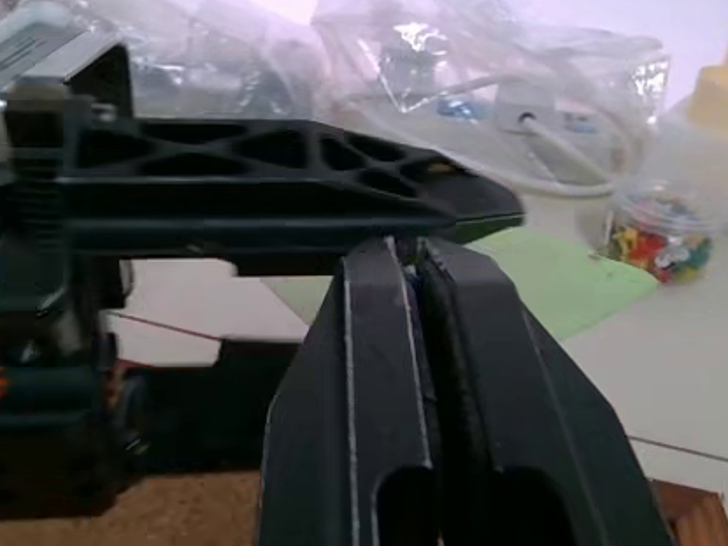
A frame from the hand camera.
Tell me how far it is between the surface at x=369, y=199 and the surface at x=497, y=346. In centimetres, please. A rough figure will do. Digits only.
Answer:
5
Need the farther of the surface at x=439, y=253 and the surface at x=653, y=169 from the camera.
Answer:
surface at x=653, y=169
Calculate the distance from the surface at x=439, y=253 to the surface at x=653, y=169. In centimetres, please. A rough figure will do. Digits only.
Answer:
39
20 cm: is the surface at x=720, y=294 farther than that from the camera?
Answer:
yes
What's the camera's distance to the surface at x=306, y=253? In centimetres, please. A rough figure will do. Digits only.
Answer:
11
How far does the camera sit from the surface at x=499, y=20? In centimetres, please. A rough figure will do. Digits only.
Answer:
46
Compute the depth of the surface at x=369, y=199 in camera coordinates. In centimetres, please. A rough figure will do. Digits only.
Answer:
11
